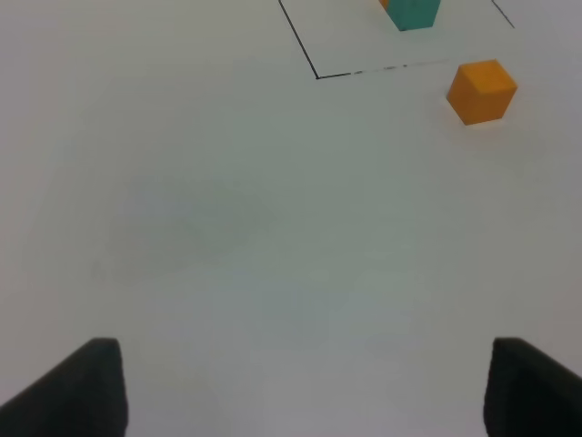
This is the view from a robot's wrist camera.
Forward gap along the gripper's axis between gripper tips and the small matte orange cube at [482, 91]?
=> 0.375 meters
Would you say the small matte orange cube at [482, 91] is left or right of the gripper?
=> right
